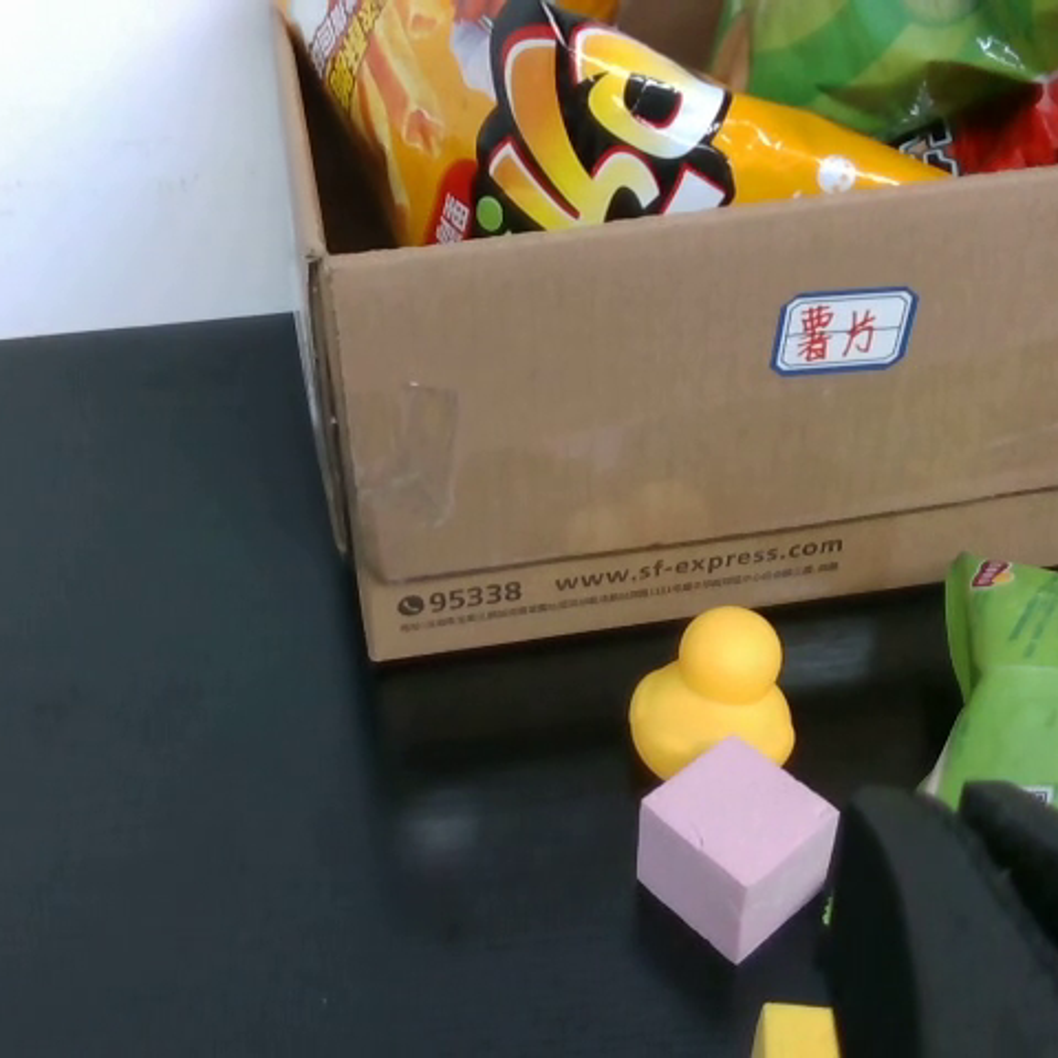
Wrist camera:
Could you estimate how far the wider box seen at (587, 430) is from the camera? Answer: roughly 38.4 cm
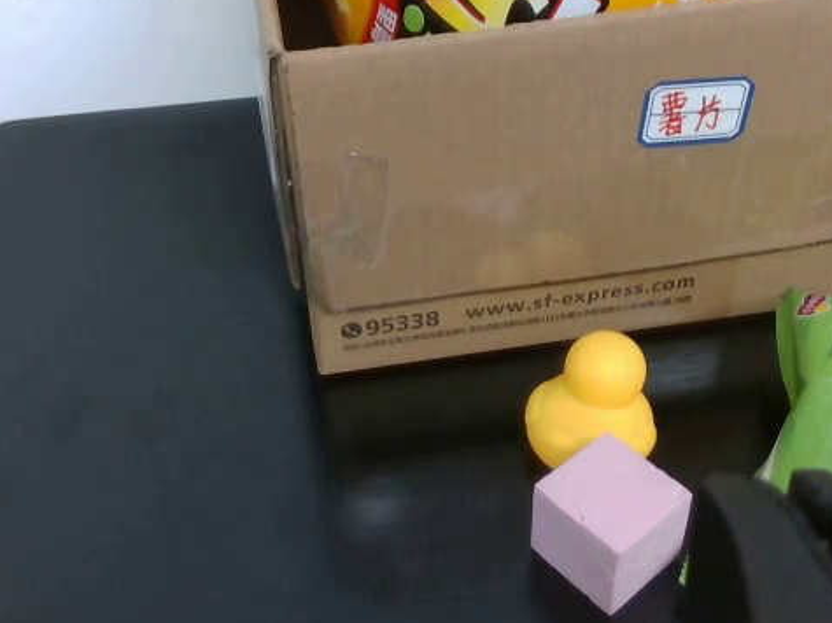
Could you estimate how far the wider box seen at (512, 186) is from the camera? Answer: roughly 38.3 cm
